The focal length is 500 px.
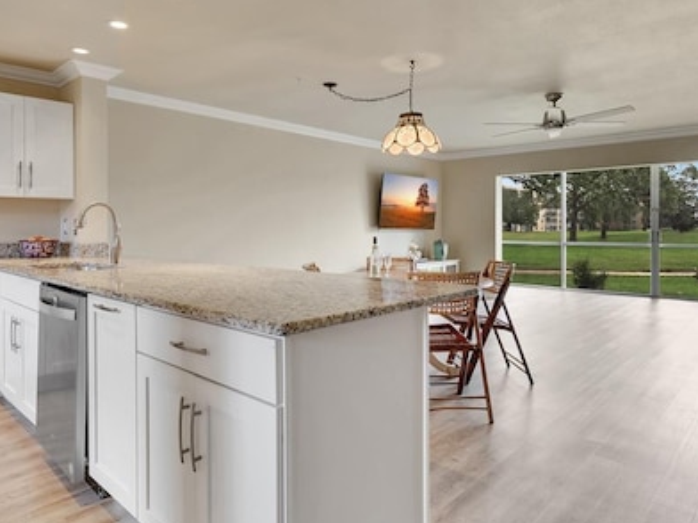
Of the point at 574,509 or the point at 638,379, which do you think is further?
the point at 638,379

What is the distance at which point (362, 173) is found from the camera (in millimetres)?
7469

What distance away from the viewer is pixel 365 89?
4.60 m

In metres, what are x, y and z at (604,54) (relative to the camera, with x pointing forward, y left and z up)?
(3.70, -1.89, 1.55)

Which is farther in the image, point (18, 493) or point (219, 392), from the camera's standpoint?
point (18, 493)

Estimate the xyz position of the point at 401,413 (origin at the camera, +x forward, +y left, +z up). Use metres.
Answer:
(1.66, -0.16, -0.49)

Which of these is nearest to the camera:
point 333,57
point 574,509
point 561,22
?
point 574,509

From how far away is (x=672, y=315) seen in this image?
6.33m

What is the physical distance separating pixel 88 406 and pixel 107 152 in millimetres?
2822

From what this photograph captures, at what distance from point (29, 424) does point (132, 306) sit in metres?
1.75

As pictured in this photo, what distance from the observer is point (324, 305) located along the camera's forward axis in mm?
1526

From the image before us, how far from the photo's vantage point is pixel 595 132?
23.1 ft

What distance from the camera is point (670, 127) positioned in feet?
21.8

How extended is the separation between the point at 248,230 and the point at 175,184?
108 cm

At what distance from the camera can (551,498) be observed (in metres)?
2.25

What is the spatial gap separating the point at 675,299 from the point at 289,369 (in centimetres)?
777

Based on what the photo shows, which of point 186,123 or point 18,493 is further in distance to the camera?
point 186,123

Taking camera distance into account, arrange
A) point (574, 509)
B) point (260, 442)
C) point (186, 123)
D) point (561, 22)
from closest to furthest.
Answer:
1. point (260, 442)
2. point (574, 509)
3. point (561, 22)
4. point (186, 123)

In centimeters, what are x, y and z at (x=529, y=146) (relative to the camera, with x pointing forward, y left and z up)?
(799, -286, 186)

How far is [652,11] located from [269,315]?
10.1 ft

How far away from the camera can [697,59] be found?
12.7 ft

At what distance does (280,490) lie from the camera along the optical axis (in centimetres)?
130

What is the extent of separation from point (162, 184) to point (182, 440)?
3.85 meters
